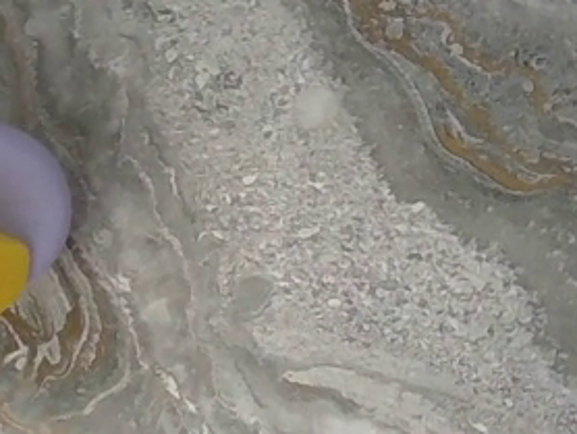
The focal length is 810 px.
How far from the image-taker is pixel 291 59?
0.233 metres

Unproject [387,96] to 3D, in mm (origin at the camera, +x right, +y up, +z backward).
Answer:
(25, 32, -224)

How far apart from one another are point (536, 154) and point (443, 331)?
0.049 metres

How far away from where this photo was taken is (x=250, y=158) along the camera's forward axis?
0.232m

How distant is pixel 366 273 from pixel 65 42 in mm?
120

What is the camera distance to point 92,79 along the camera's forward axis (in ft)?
0.819

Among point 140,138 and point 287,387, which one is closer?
point 287,387

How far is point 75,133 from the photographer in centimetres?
24.9

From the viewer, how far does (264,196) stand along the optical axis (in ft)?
0.752

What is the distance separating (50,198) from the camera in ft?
0.717

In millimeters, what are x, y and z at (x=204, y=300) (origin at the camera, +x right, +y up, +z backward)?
(-24, -24, -230)

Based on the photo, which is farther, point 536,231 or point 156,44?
point 156,44

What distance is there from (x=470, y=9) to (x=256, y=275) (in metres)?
0.089

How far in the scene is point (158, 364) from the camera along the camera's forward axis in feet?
0.757

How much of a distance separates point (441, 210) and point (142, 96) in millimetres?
94

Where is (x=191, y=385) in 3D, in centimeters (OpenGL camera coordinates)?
(-2.8, -4.8, -22.7)

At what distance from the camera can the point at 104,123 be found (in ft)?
0.808

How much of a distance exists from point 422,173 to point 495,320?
42mm

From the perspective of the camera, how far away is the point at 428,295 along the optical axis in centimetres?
21.3

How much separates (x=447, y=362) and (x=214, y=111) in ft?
0.313

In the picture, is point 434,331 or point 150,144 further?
point 150,144
